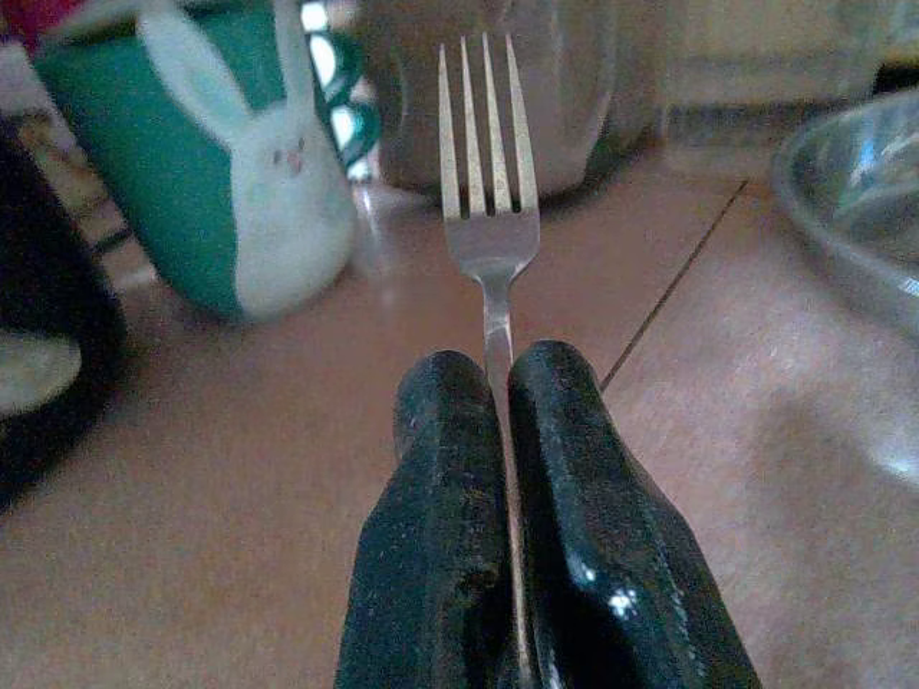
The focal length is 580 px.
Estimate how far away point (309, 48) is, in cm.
18.1
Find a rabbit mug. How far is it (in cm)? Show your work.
Position in the image: (231, 185)
Edge pixels: (104, 181), (319, 121)
Span in pixels = sqrt((319 - 104)^2 + (181 - 121)^2) = 223 px
Real span ≈ 6.8 cm
Distance = focal length * real span / span in pixels = 580 * 6.8 / 223 = 17.7 cm
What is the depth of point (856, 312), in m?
0.162
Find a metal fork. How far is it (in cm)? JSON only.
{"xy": [494, 249], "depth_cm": 12.9}
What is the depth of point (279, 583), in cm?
13.1
